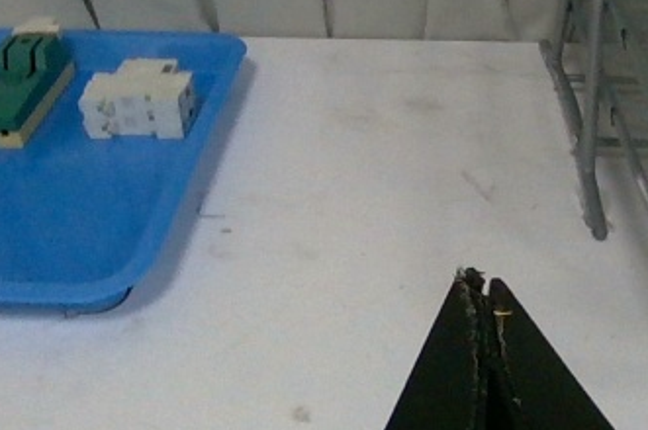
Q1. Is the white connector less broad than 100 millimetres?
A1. yep

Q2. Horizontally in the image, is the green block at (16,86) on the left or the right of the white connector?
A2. left

